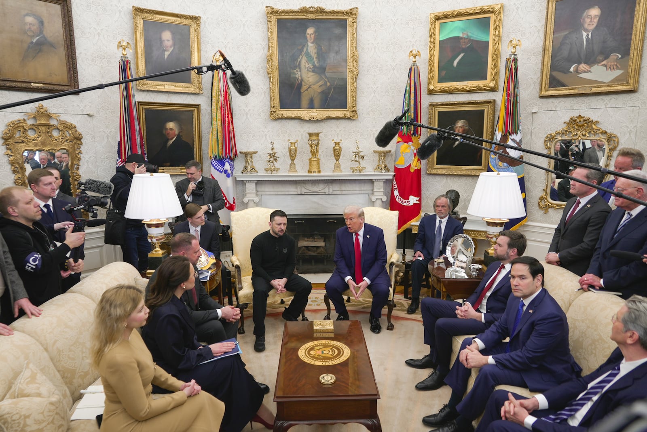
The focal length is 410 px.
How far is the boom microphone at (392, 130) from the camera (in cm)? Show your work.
Edges: (407, 108), (378, 146)
Actual size across the view ≈ 34.3 cm
Apparent size = √((407 − 378)² + (146 − 108)²) = 48 px
Distance = focal length × actual size ÷ apparent size = 410 × 34.3 ÷ 48 = 293.0 cm
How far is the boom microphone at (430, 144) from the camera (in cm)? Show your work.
Edges: (442, 134), (418, 157)
Actual size across the view ≈ 23.3 cm
Apparent size = √((442 − 418)² + (157 − 134)²) = 33 px
Distance = focal length × actual size ÷ apparent size = 410 × 23.3 ÷ 33 = 289.5 cm
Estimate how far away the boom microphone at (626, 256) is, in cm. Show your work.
Edges: (609, 252), (644, 258)
Actual size across the view ≈ 24.2 cm
Apparent size = √((644 − 609)² + (258 − 252)²) = 36 px
Distance = focal length × actual size ÷ apparent size = 410 × 24.2 ÷ 36 = 275.6 cm
